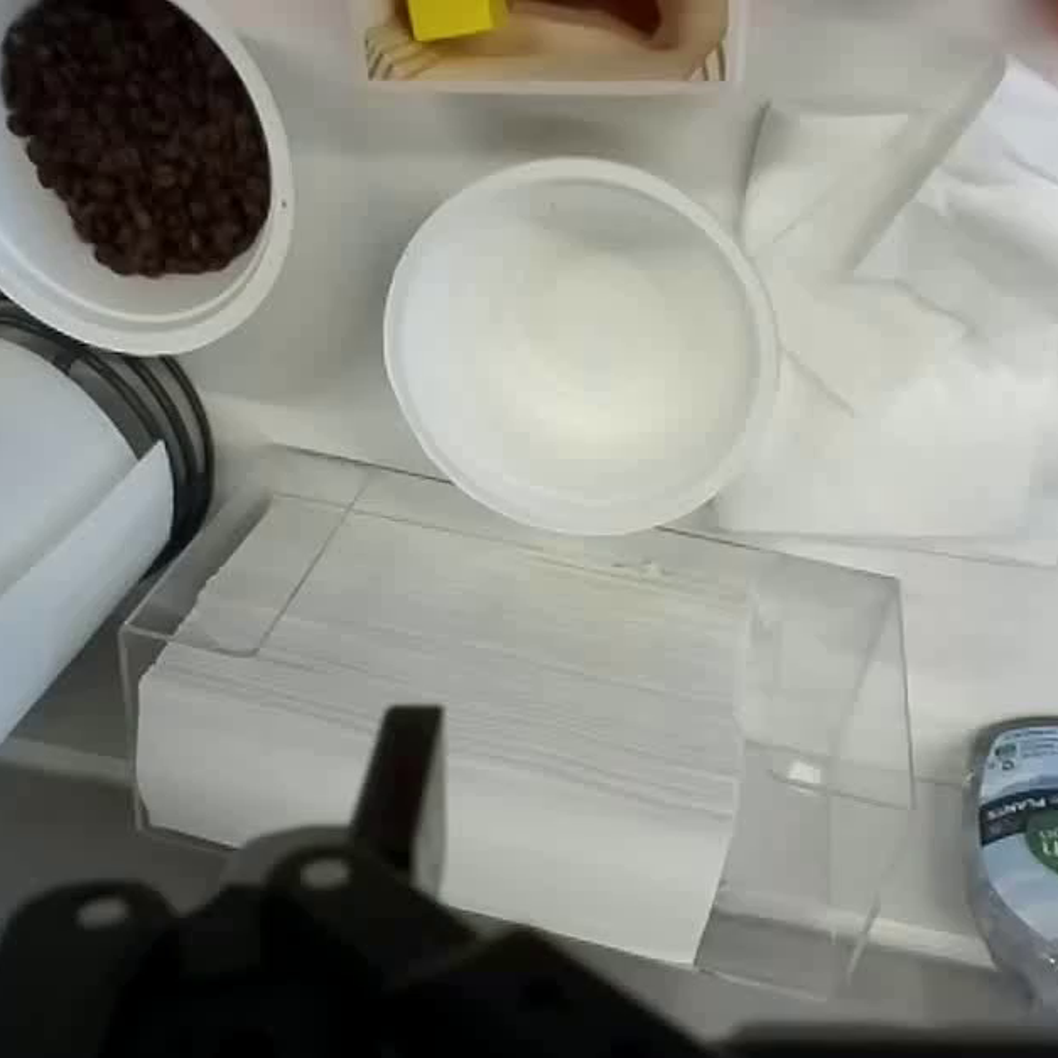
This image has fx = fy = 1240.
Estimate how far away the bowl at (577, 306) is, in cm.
49.9
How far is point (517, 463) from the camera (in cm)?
53.1
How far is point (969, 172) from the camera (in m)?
0.420
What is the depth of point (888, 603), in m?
0.574
